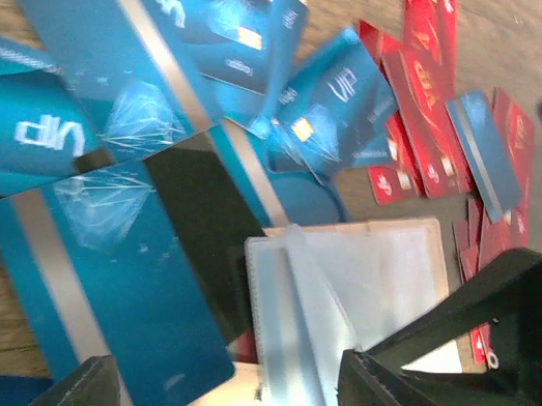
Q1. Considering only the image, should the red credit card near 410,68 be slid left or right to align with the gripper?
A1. left

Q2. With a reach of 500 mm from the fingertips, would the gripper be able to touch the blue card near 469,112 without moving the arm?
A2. yep

